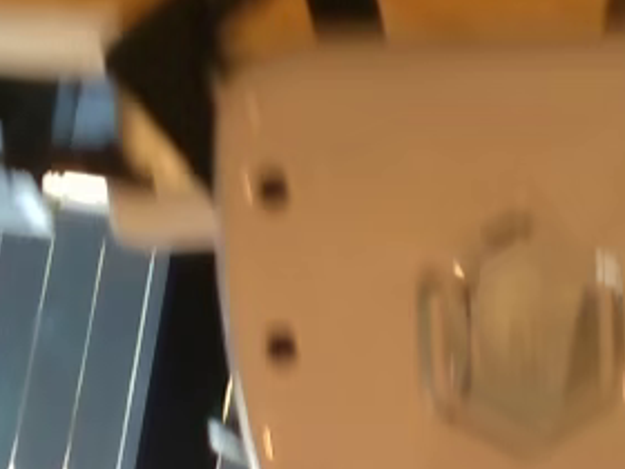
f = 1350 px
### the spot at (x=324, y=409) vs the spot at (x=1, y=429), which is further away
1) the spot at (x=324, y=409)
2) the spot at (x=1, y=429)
2) the spot at (x=1, y=429)

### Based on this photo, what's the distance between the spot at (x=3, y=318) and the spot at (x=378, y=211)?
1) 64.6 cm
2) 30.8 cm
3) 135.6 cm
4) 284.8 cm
4) 284.8 cm

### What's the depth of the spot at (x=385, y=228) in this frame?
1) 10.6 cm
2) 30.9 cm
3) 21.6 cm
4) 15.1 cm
4) 15.1 cm

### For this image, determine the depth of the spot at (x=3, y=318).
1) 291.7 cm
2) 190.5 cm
1) 291.7 cm

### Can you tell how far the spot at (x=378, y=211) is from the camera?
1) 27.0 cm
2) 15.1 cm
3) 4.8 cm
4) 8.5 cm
2) 15.1 cm

